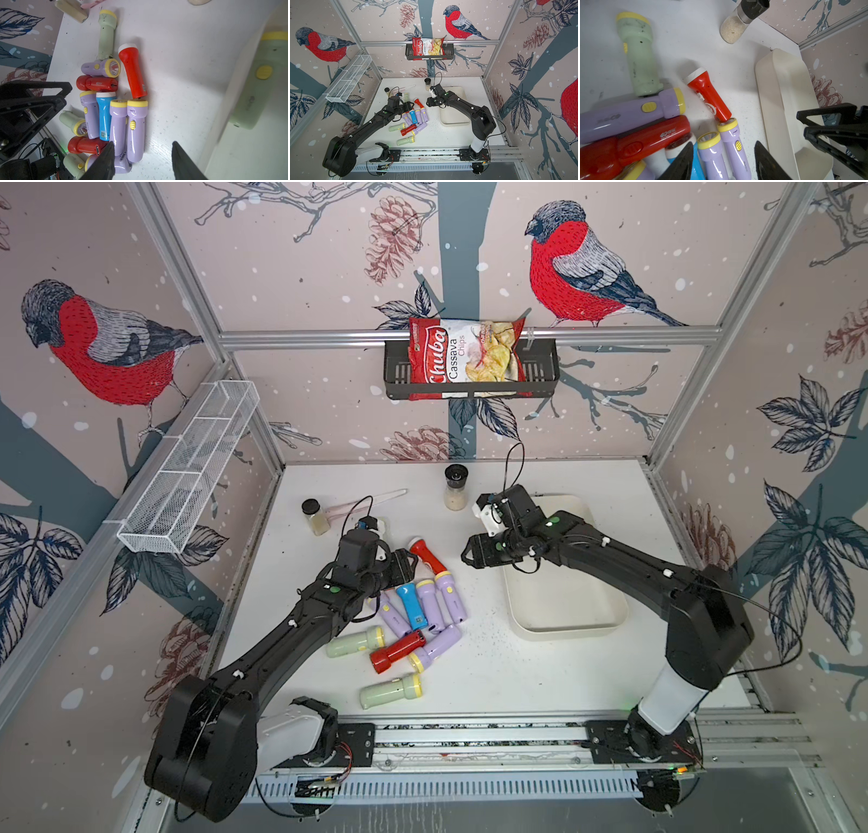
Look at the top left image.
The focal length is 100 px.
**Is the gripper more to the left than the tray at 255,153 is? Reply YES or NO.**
YES.

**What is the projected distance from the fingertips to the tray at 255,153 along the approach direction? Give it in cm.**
3.7

